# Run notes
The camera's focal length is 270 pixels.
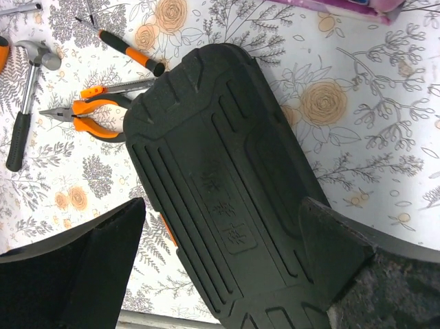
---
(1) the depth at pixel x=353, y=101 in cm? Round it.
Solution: 23
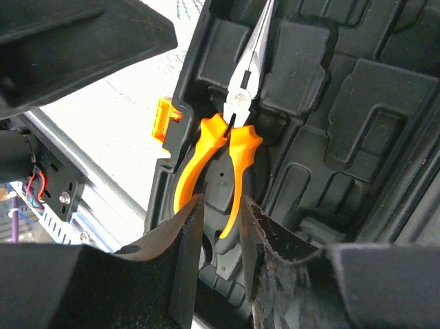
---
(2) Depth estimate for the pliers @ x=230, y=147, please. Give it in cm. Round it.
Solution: 17
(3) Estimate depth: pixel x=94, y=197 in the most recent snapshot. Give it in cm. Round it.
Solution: 30
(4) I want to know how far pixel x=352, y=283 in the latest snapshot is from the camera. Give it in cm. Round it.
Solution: 3
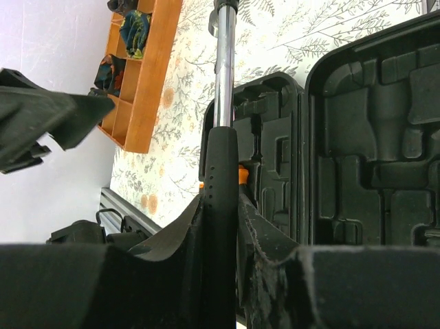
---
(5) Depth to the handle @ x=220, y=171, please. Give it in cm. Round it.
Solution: 12
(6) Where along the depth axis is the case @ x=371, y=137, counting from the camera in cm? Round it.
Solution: 21
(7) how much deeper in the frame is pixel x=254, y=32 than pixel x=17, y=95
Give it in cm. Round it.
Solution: 15
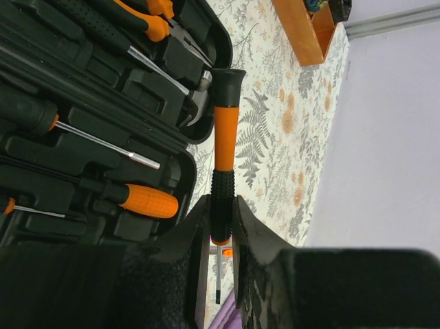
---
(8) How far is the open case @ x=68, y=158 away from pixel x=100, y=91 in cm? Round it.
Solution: 6
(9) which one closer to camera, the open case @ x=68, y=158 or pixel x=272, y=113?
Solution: open case @ x=68, y=158
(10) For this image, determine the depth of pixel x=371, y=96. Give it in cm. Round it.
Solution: 69
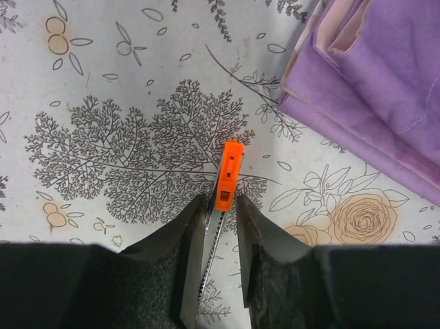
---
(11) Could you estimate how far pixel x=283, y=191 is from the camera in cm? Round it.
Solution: 15
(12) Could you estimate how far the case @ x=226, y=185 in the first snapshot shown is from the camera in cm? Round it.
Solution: 22
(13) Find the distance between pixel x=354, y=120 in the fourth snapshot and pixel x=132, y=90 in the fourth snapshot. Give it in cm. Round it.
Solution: 63
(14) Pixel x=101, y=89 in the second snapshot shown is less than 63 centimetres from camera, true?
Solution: Yes
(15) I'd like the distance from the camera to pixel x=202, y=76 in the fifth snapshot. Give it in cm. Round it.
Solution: 13
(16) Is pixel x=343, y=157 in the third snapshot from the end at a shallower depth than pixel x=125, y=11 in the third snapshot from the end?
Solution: Yes
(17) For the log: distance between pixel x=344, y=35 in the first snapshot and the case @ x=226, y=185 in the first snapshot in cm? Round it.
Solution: 16
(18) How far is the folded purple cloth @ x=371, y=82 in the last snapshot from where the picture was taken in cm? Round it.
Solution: 10
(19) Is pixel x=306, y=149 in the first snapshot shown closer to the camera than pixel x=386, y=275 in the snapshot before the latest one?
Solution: No
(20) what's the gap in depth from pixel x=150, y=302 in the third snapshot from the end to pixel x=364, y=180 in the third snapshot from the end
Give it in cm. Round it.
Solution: 16
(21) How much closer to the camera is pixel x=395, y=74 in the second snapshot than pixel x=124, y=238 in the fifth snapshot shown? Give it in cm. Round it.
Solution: 3
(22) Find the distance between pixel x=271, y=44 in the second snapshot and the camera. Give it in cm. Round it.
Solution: 16
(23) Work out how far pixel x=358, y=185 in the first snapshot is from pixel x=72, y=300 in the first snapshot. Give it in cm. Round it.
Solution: 23
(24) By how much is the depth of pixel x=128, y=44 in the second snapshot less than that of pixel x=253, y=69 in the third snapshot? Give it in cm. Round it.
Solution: 22
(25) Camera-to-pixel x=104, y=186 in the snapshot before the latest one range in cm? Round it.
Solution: 22
